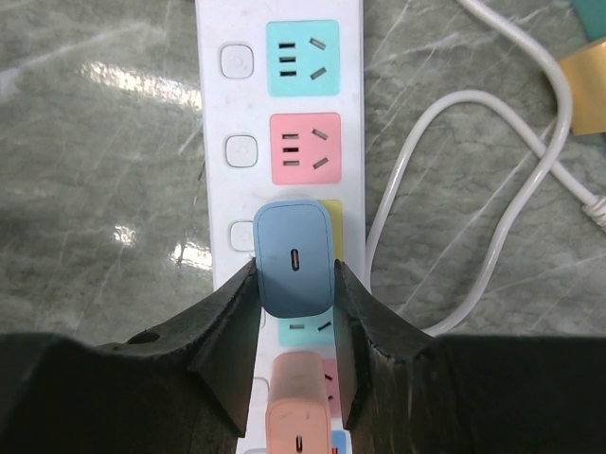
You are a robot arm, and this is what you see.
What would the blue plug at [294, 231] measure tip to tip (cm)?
In real life, the blue plug at [294, 231] is about 4.2 cm long.
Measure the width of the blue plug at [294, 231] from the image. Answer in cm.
From the image, the width of the blue plug at [294, 231] is estimated at 2.7 cm.
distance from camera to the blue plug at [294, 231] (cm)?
From where the picture was taken, the blue plug at [294, 231] is about 13.0 cm away.
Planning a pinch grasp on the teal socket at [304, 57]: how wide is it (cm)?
The teal socket at [304, 57] is approximately 3.3 cm in width.
